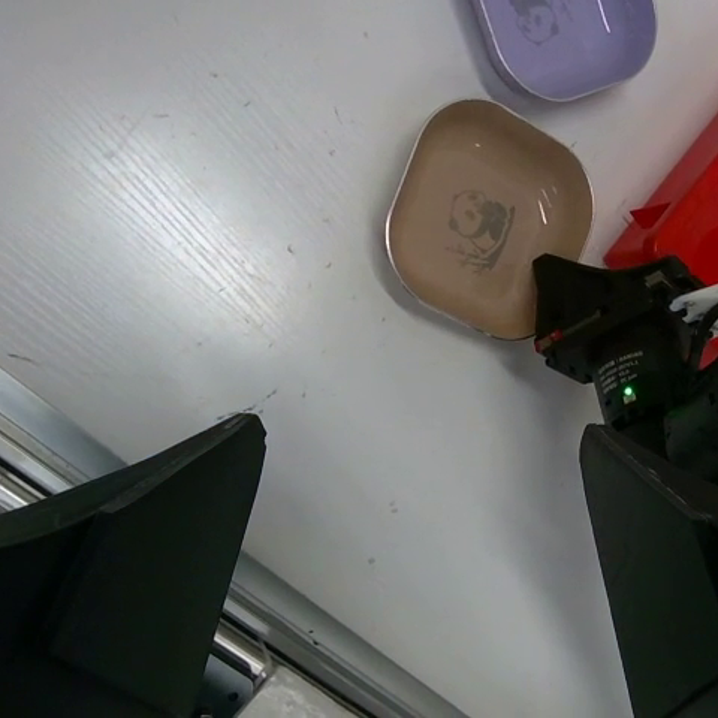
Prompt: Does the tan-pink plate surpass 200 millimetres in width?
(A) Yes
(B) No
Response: B

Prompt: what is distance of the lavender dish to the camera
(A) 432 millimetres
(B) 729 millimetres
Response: A

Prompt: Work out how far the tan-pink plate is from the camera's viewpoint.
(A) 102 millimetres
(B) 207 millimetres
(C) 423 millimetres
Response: C

